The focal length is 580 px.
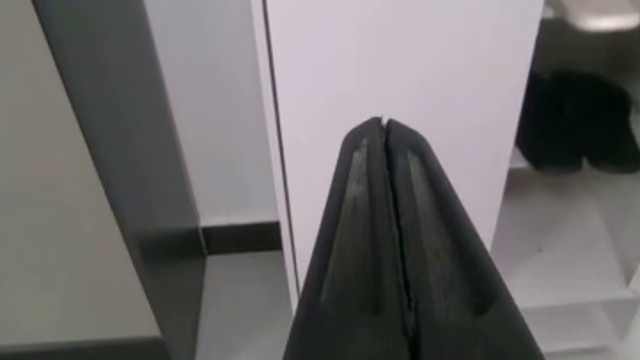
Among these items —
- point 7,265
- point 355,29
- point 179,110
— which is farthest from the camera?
point 179,110

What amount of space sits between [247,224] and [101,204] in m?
0.443

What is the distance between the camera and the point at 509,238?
0.935m

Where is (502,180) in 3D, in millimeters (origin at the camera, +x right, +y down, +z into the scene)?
(214, 0, 672)

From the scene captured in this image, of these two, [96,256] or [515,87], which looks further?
[96,256]

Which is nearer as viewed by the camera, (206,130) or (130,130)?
(130,130)

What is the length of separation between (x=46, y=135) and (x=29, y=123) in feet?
0.068

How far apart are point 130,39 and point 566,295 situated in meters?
0.714

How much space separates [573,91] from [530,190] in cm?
24.9

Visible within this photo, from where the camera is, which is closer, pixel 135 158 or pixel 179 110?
pixel 135 158

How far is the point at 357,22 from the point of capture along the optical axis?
1.766 feet

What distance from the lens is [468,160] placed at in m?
0.660

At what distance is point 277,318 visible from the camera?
102.5cm

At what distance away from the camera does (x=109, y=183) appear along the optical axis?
65.8 centimetres

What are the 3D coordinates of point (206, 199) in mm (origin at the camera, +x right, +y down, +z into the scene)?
(-204, 35, 1061)

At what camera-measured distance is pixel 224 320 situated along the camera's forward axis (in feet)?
3.372

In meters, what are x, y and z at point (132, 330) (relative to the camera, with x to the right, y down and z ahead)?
(-0.264, 0.212, 0.830)

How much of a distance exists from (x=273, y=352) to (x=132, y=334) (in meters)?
0.248

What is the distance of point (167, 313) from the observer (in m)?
0.848

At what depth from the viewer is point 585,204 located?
98.0 centimetres

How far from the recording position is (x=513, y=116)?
24.41 inches

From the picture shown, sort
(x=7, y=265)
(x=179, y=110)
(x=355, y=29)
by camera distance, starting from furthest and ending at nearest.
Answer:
(x=179, y=110) > (x=7, y=265) > (x=355, y=29)

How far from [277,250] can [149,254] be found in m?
0.378
